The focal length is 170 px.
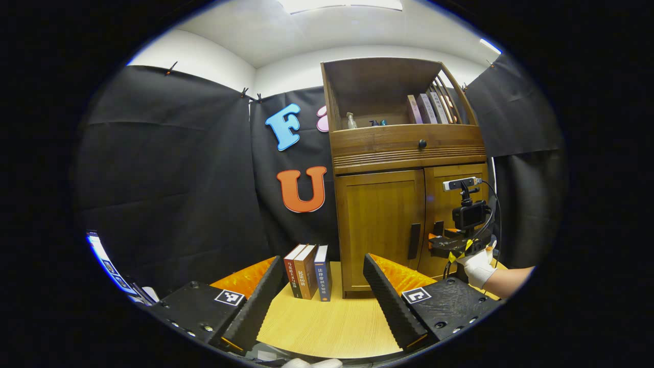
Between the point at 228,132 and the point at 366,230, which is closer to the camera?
the point at 366,230

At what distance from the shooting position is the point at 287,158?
98.2cm

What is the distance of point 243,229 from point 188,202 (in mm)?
378

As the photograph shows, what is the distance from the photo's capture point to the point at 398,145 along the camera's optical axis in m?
0.430

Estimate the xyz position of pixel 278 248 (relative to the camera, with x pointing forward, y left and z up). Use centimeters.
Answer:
(101.4, 32.4, -48.6)

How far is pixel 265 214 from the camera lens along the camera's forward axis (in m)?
1.004

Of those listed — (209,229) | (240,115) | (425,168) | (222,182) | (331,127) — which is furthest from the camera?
(240,115)

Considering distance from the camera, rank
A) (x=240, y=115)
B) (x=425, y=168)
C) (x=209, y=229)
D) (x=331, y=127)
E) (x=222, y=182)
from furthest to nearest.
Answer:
(x=240, y=115) → (x=222, y=182) → (x=209, y=229) → (x=331, y=127) → (x=425, y=168)

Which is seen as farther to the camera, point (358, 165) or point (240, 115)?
point (240, 115)

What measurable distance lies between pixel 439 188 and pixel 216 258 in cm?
100.8

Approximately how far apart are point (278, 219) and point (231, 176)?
0.419m

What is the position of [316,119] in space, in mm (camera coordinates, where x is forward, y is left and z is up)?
(952, 59, 479)

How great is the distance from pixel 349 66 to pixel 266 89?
1.023 meters

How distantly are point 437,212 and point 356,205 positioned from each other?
26.9 cm

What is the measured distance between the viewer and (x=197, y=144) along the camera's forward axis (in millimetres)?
598

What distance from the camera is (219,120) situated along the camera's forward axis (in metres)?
0.720

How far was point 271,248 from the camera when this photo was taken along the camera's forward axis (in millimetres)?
999

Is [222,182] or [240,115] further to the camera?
[240,115]

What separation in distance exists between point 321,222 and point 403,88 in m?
0.998

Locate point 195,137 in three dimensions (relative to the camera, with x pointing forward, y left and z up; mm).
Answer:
(582, 642, 275)

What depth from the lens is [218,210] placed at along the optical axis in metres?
0.700

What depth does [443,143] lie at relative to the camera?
1.289 feet

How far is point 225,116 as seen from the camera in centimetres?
75.5
